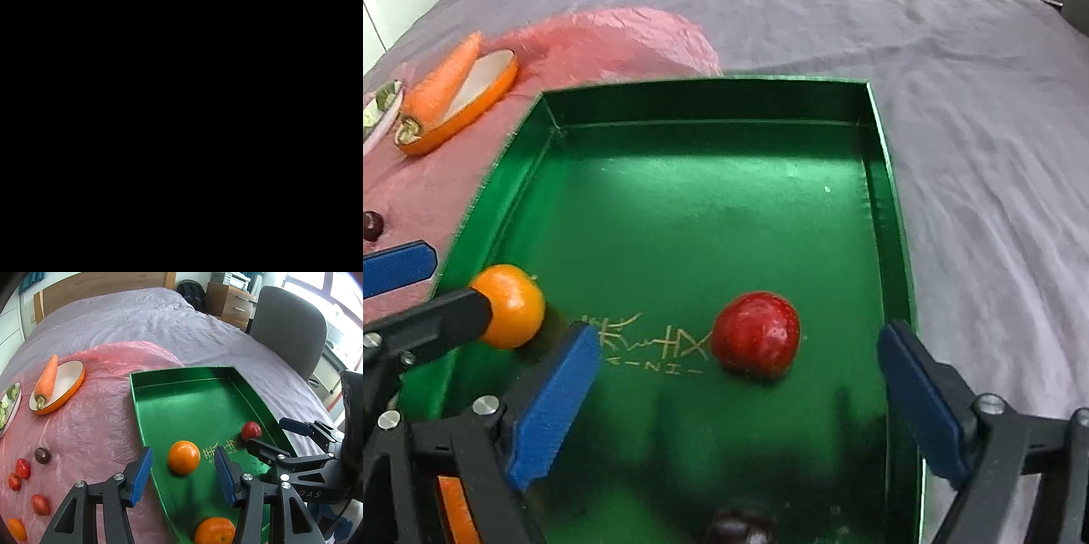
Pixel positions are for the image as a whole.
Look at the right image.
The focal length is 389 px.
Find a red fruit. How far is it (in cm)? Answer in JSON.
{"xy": [758, 334], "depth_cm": 13.0}
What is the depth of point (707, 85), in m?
0.225
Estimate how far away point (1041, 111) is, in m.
0.219
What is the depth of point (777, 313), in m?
0.134
